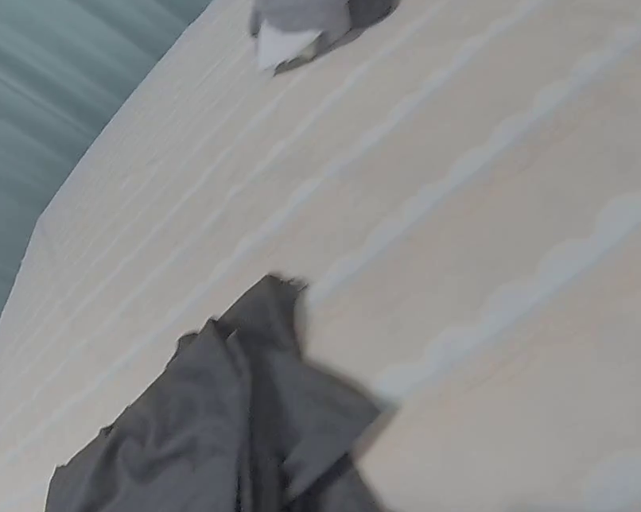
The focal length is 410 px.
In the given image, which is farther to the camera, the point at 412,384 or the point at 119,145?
the point at 119,145

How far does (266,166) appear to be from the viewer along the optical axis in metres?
0.343

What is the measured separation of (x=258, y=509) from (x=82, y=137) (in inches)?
68.83

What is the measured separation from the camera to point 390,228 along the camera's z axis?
0.737ft

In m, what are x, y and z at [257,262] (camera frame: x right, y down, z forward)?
(-0.043, 0.004, 0.281)

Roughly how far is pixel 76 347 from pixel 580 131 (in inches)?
19.81

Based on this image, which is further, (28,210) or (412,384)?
(28,210)

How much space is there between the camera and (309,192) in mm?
287

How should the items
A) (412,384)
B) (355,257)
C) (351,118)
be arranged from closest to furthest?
(412,384), (355,257), (351,118)

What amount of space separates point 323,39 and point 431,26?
0.369 feet

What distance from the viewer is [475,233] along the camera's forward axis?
0.625 feet

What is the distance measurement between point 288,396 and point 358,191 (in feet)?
0.432

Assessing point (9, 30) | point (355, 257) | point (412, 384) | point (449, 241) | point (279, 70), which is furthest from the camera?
point (9, 30)

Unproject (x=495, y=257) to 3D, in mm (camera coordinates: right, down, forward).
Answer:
(75, -1, 178)

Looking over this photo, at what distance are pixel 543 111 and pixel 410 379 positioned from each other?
0.485 ft

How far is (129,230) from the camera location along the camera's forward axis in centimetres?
49.9

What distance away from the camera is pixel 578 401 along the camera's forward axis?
0.416 feet

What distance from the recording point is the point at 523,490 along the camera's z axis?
0.120m

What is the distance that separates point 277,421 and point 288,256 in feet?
0.375

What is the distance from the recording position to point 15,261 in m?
1.749

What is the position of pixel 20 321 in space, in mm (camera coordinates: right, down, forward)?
(-641, 122, 728)

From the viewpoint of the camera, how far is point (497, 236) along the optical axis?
0.183 m
